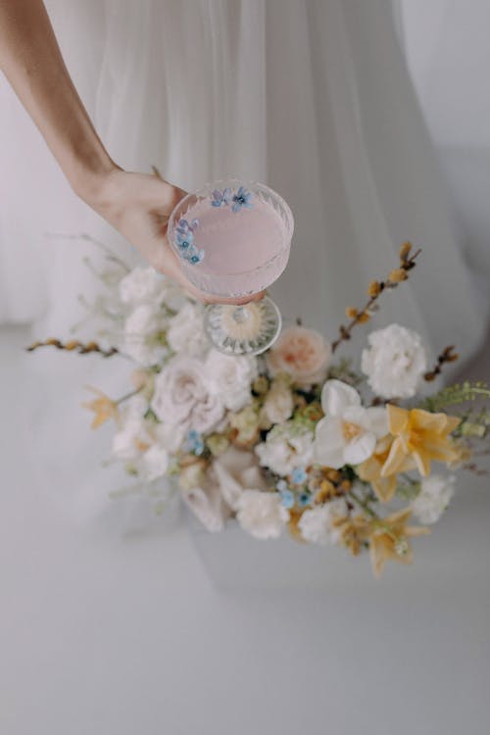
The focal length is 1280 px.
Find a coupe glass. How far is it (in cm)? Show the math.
Position in the image: (235, 257)
Opposite edges: (223, 180), (247, 353)
Size in the image = sqrt((247 - 223)^2 + (353 - 180)^2) = 175 px
Physical size ≈ 12.9 cm
Depth = focal length * physical size / size in the image = 1280 * 12.9 / 175 = 94.4 cm
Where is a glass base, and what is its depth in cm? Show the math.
Position in the image: (243, 326)
Opposite edges: (206, 329), (281, 323)
Size in the image = sqrt((281 - 206)^2 + (329 - 323)^2) = 75 px
Physical size ≈ 6.5 cm
Depth = focal length * physical size / size in the image = 1280 * 6.5 / 75 = 110.9 cm
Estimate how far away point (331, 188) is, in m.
1.20
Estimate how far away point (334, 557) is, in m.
1.27
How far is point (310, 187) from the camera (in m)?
1.17
